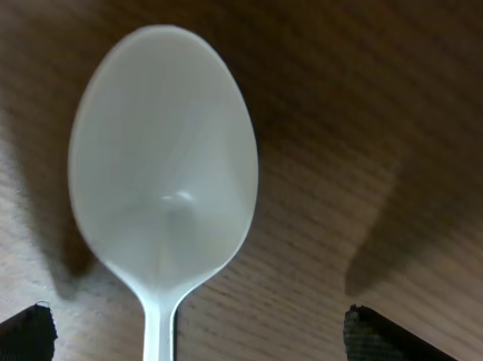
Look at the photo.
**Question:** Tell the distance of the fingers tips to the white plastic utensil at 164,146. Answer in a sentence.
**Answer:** Distance from the claw tips to the white plastic utensil at 164,146 is estimated at 4.9cm.

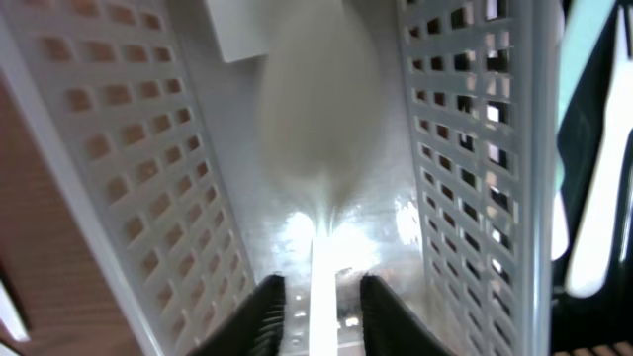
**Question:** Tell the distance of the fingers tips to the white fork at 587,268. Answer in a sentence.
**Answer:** Distance from the claw tips to the white fork at 587,268 is estimated at 18.7cm.

